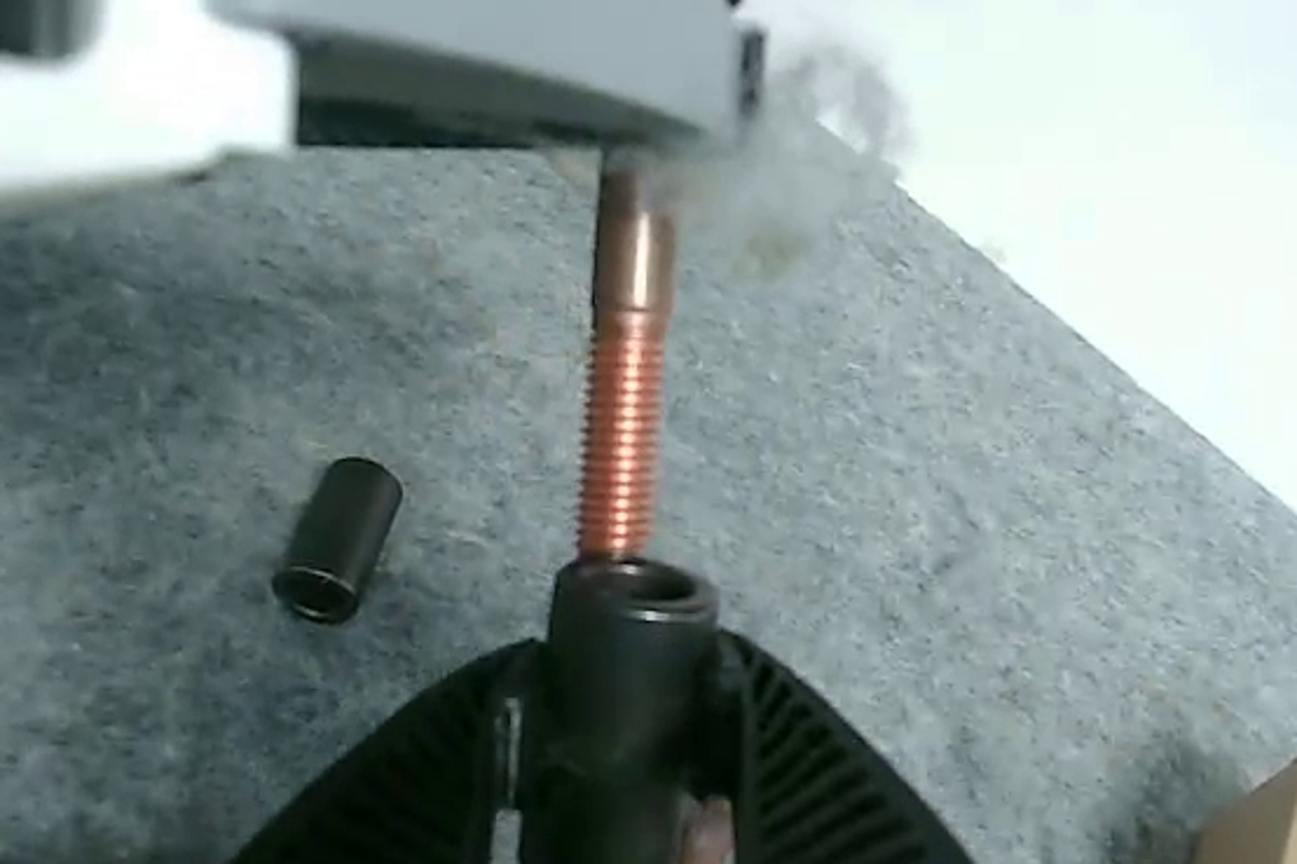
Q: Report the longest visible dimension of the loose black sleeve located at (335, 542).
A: 3.7 centimetres
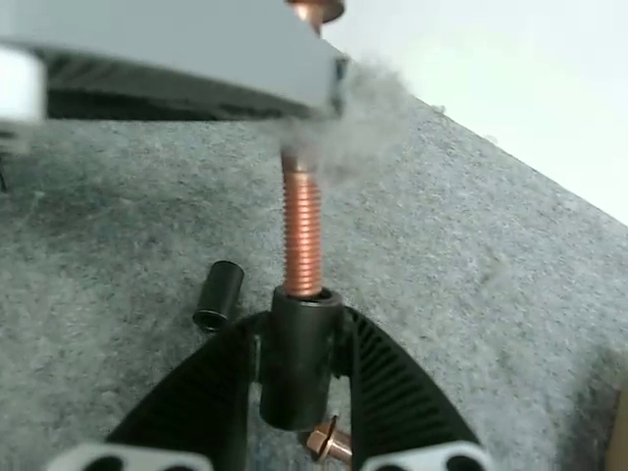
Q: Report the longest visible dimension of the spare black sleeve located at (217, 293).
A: 3.7 centimetres
